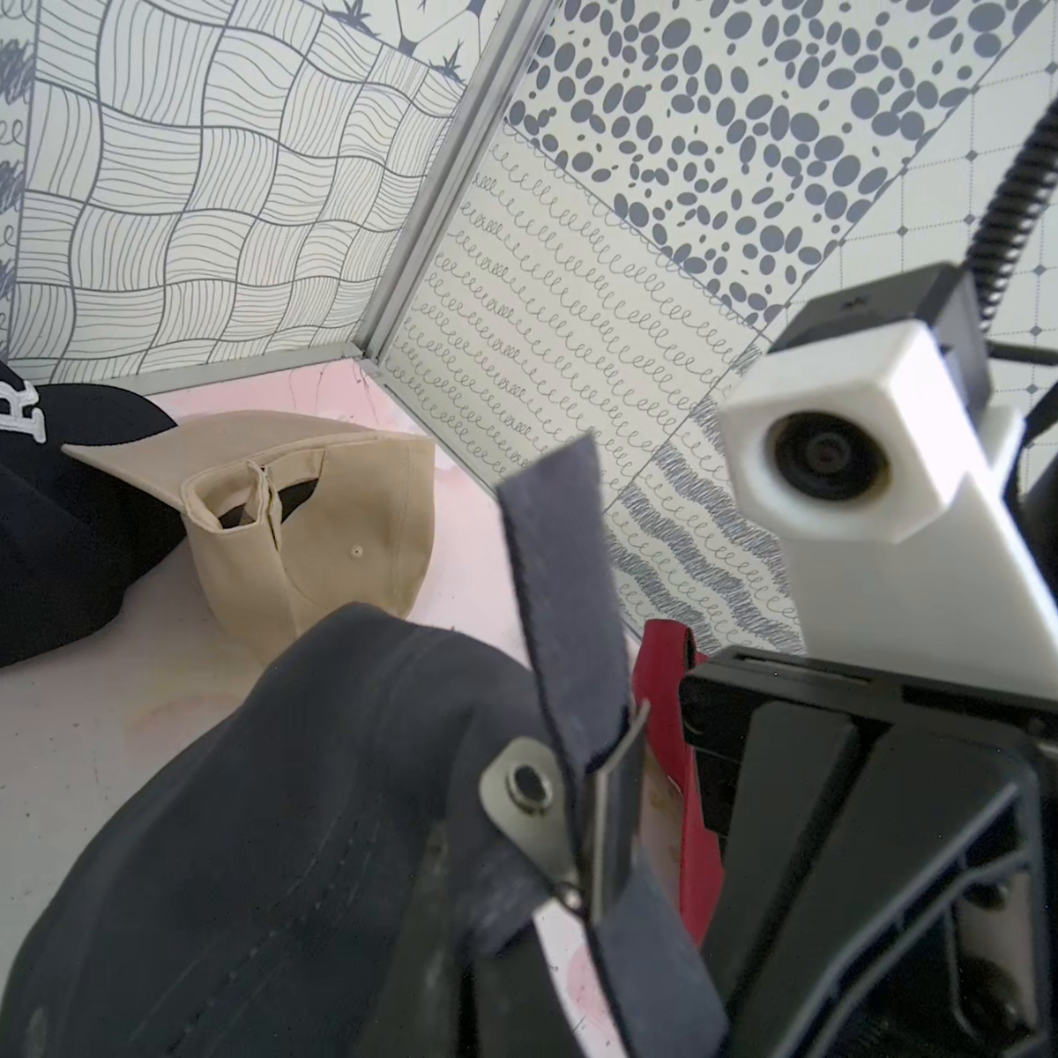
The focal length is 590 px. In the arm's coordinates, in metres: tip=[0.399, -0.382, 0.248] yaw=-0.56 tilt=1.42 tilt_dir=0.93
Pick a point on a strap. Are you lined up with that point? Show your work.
Strap: pixel (555, 567)
Where the gripper would land, going straight down: (466, 850)
Gap right in the image ~ -0.017 m (as if seen from straight overhead; perspective puts the point's pixel right of the landing spot)
Gap up in the image ~ 0.004 m
Image right, in the arm's axes = (cos(yaw), sin(yaw)) = (cos(-0.56), sin(-0.56)) = (0.847, -0.531)
Image up, in the arm's axes = (-sin(yaw), cos(yaw)) = (0.531, 0.847)
Move = gap right * image right + gap up * image up = -0.017 * (0.847, -0.531) + 0.004 * (0.531, 0.847) = (-0.012, 0.012) m
Target = tip + move = (0.399, -0.382) + (-0.012, 0.012) = (0.387, -0.370) m
Distance to move = sqrt((-0.012)**2 + 0.012**2) = 0.017 m
Lined up (within 0.02 m)? 0.017 < 0.02, so yes
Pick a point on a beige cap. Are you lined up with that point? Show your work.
Beige cap: pixel (309, 523)
Where the gripper would land, going straight down: (466, 850)
Gap right in the image ~ -0.024 m
Gap up in the image ~ 0.273 m
Image right, in the arm's axes = (cos(yaw), sin(yaw)) = (cos(-0.56), sin(-0.56)) = (0.847, -0.531)
Image up, in the arm's axes = (-sin(yaw), cos(yaw)) = (0.531, 0.847)
Move = gap right * image right + gap up * image up = -0.024 * (0.847, -0.531) + 0.273 * (0.531, 0.847) = (0.125, 0.244) m
Target = tip + move = (0.399, -0.382) + (0.125, 0.244) = (0.524, -0.138) m
Distance to move = sqrt(0.125**2 + 0.244**2) = 0.274 m
Lined up (within 0.02 m)? 0.274 >= 0.02, so no
